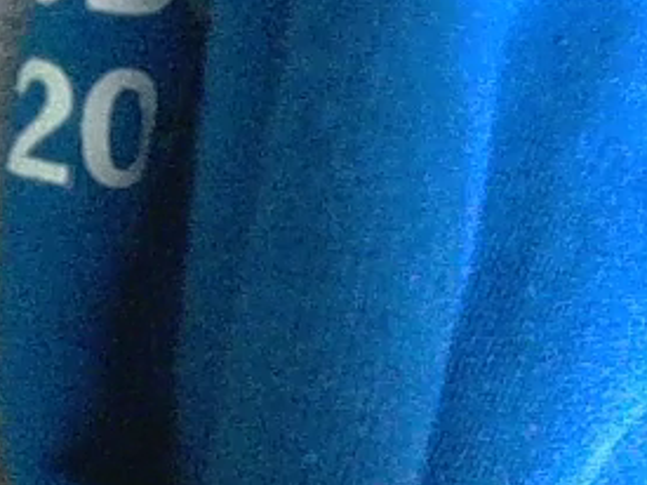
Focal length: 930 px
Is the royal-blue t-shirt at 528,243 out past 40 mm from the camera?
yep
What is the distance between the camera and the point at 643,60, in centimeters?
9.5 cm
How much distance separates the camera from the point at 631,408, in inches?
4.2 in
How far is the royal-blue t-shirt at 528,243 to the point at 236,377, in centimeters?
4.3 cm
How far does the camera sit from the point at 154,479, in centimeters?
6.8 cm
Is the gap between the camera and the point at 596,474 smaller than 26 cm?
yep
